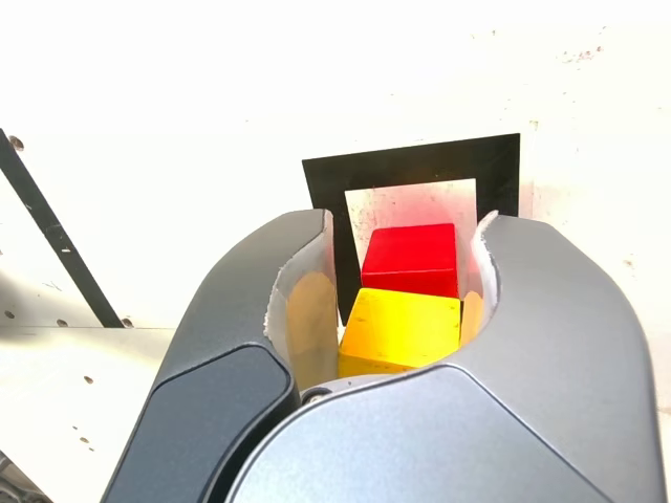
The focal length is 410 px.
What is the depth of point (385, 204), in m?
0.20
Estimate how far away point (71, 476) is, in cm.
48.6
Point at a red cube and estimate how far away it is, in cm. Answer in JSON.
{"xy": [411, 260], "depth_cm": 17.9}
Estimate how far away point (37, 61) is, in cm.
20.2
